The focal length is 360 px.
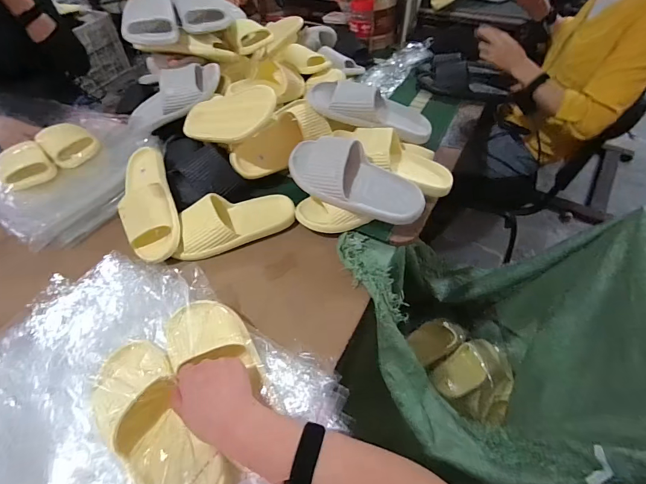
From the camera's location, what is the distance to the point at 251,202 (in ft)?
2.37

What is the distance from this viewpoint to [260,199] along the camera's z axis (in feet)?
2.38

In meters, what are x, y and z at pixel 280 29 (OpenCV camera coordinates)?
(-0.133, -0.657, 1.055)

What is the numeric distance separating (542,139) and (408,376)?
0.87 meters

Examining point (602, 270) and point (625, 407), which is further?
point (602, 270)

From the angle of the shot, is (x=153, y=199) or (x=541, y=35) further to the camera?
(x=541, y=35)

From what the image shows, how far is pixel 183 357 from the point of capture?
1.502ft

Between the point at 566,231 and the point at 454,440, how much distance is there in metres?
1.40

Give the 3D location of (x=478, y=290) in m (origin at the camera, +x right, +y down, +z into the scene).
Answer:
(0.430, 0.132, 1.008)

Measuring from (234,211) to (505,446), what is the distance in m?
0.64

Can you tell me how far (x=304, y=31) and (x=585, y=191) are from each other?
190.5cm

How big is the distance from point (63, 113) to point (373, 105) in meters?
0.87

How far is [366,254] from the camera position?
644mm

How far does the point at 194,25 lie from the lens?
786mm

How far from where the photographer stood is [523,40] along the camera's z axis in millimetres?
1232

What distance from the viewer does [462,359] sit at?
963mm

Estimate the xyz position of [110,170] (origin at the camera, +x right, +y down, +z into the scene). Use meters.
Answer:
(-0.489, -0.165, 0.798)

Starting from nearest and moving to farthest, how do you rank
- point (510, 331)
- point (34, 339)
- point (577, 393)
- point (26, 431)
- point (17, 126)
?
point (26, 431)
point (34, 339)
point (577, 393)
point (17, 126)
point (510, 331)

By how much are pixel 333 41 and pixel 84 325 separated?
106.6 cm

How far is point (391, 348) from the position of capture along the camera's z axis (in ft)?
2.10

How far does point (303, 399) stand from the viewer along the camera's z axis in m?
0.46

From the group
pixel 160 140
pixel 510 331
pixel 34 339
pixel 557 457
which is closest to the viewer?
pixel 34 339

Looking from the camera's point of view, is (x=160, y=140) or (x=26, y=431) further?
(x=160, y=140)
